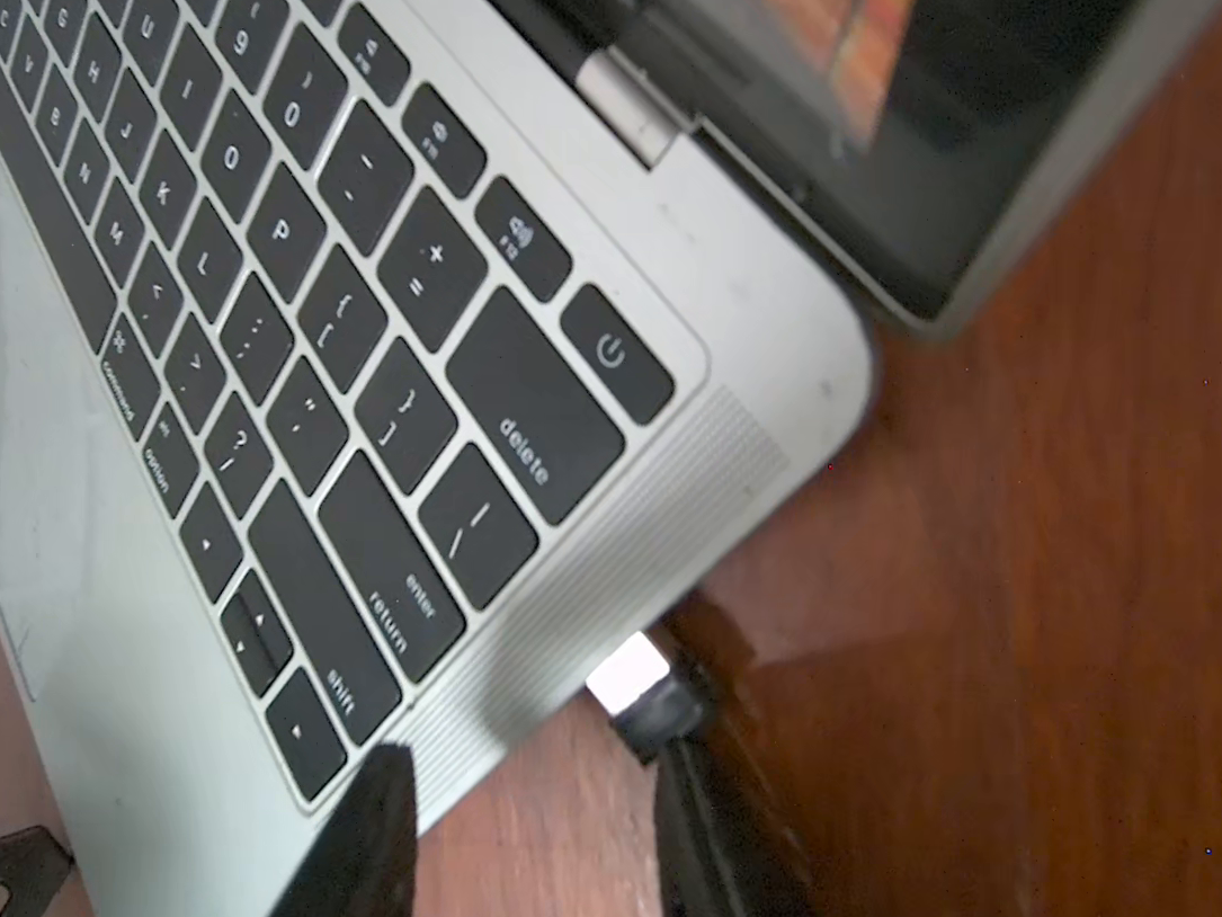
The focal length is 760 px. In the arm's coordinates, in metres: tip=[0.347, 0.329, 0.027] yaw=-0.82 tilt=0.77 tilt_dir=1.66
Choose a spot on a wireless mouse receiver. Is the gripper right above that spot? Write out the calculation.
Wireless mouse receiver: pixel (642, 679)
Where the gripper would land: (609, 753)
Gap right in the image ≈ 0.008 m
Gap up in the image ≈ 0.013 m
Image right, in the arm's axes = (cos(yaw), sin(yaw)) = (cos(-0.82), sin(-0.82)) = (0.682, -0.731)
Image up, in the arm's axes = (-sin(yaw), cos(yaw)) = (0.731, 0.682)
Move = gap right × image right + gap up × image up = 0.008 × (0.682, -0.731) + 0.013 × (0.731, 0.682) = (0.015, 0.003) m
Goal = tip + move = (0.347, 0.329) + (0.015, 0.003) = (0.362, 0.332) m
Length of the move = √(0.015² + 0.003²) = 0.015 m
Lined up (within 0.02 m)? 0.015 < 0.02, so yes
